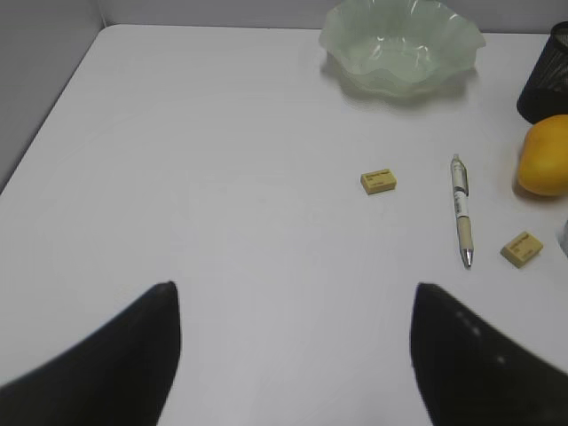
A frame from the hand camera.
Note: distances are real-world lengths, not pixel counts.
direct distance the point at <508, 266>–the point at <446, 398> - 0.350 m
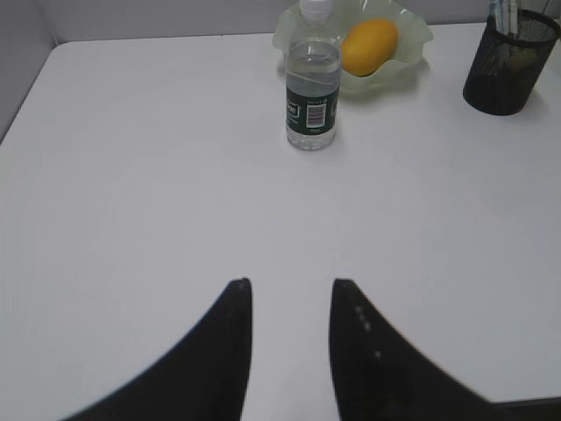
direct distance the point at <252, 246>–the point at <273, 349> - 0.102 m
